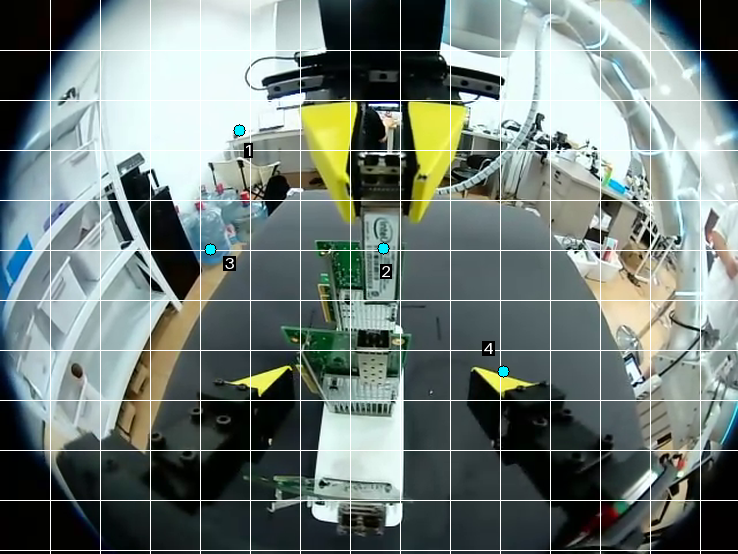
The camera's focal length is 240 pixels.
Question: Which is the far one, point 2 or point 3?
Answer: Point 3.

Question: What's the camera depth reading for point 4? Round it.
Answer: 10 inches.

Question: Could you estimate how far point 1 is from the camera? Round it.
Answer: 78 inches.

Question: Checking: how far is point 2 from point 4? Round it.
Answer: 9 inches.

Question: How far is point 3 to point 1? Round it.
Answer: 63 inches.

